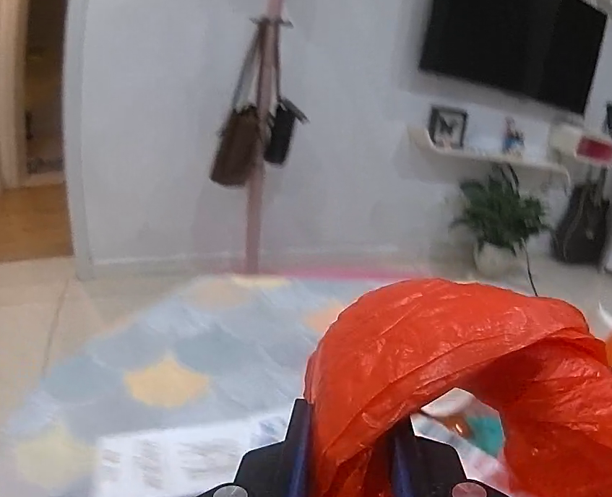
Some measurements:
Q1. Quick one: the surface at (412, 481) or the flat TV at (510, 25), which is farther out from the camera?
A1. I'd go with the flat TV at (510, 25).

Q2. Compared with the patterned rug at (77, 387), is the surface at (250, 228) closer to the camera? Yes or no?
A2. no

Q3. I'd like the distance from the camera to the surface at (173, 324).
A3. The depth is 34.1 centimetres.

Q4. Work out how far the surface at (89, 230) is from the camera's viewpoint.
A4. 165.0 centimetres from the camera.

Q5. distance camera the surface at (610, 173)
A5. Roughly 227.4 centimetres.

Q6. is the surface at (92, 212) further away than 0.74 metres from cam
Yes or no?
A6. yes

